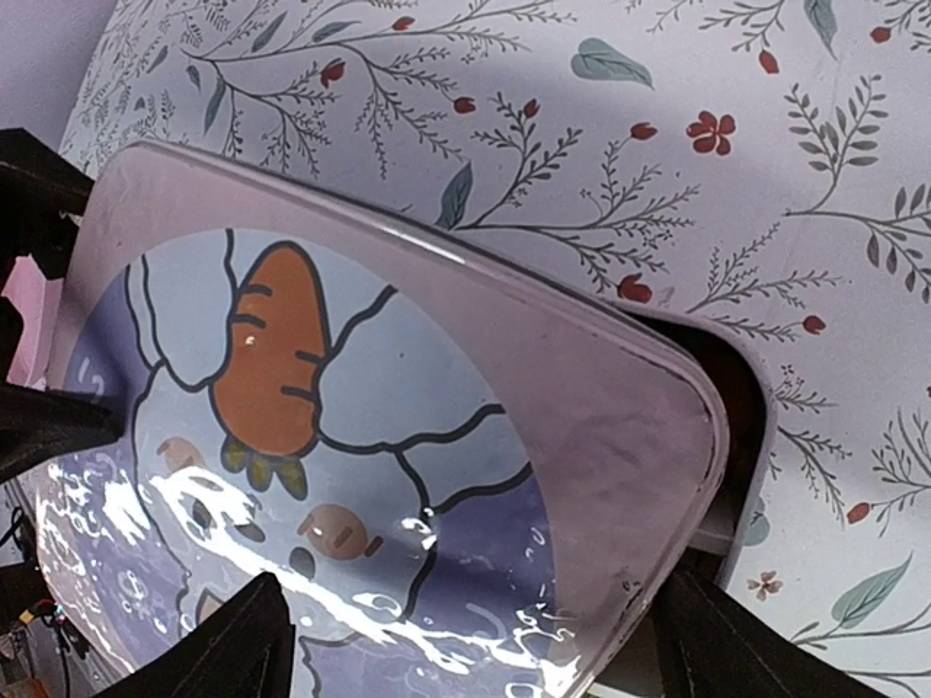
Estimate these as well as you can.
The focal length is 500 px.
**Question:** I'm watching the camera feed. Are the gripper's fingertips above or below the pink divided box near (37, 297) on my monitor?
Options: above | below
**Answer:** below

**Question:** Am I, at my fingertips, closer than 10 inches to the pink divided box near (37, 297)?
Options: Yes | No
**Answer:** No

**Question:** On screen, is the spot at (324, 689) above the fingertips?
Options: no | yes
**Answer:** no

